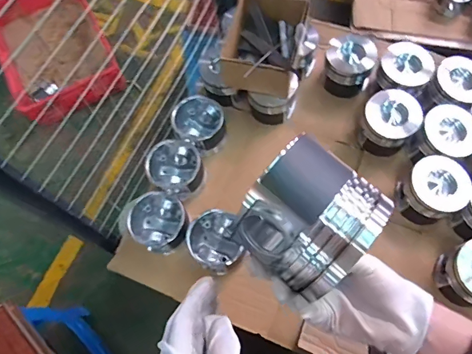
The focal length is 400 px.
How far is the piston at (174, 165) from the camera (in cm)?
84.6
